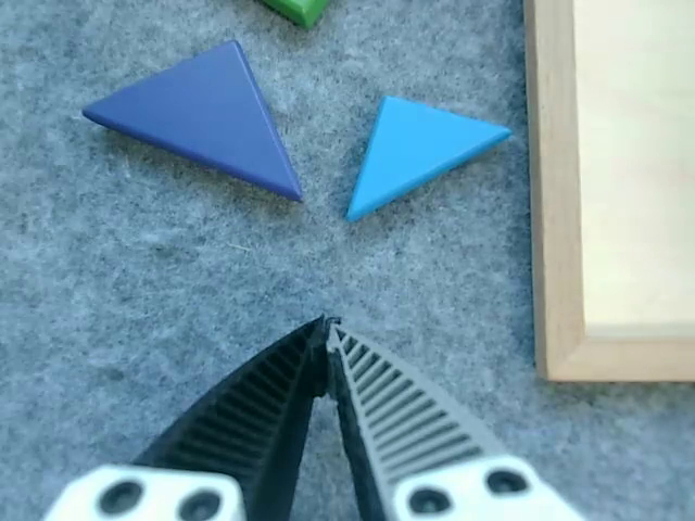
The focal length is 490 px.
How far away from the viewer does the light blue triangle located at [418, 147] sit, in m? approx. 0.126 m
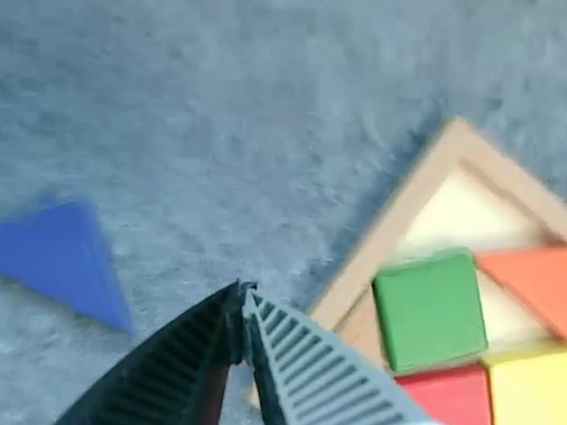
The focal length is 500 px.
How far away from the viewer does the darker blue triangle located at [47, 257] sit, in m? approx. 0.165 m
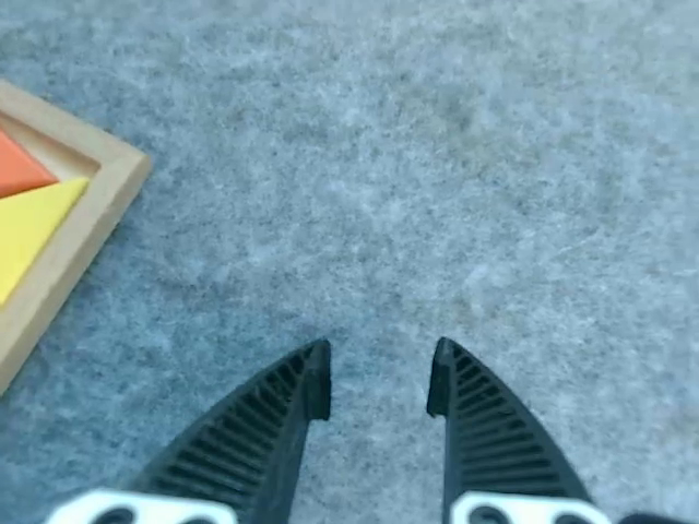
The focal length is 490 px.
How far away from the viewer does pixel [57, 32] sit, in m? approx. 0.166 m
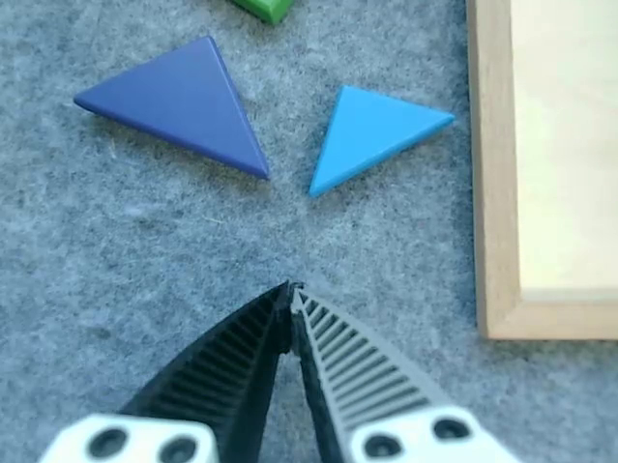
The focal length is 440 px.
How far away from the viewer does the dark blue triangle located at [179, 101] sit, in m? approx. 0.130 m
